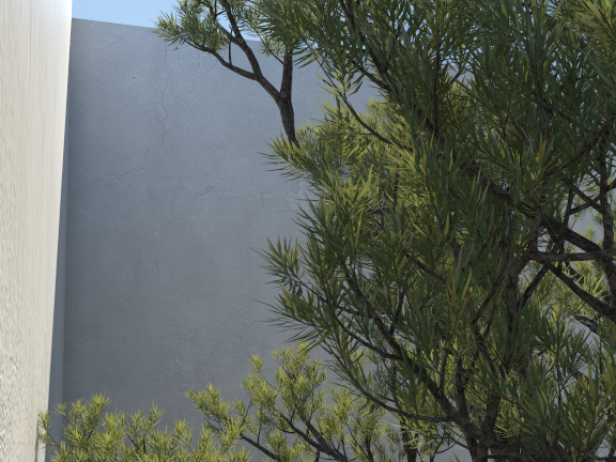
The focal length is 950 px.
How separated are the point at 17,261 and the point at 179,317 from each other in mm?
3357

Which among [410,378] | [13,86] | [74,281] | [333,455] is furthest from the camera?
[74,281]

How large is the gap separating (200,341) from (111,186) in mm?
805

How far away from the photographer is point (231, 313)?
14.6 ft

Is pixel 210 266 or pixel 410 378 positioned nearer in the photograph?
pixel 410 378

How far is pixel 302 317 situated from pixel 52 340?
201 centimetres

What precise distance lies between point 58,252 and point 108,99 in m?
1.71

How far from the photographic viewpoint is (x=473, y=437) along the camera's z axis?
68cm

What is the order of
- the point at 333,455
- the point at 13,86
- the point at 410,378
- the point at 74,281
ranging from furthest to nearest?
the point at 74,281 > the point at 333,455 > the point at 13,86 > the point at 410,378

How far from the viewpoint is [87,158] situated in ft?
14.5

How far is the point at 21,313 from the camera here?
46.1 inches

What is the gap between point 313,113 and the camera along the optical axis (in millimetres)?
4717

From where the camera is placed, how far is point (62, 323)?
384cm

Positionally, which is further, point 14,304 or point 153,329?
point 153,329

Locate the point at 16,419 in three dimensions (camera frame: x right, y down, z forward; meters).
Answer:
(-0.34, 0.22, 1.10)

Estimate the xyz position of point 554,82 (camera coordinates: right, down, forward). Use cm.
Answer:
(15, -9, 57)

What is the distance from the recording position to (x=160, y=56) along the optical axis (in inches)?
181

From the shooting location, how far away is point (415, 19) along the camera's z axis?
0.74 meters

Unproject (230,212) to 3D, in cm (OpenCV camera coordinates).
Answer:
(-36, -8, 454)

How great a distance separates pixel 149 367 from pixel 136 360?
0.21 feet

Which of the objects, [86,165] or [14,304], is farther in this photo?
[86,165]

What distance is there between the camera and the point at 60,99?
2.83 meters

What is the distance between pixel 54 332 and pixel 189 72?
2.24 metres
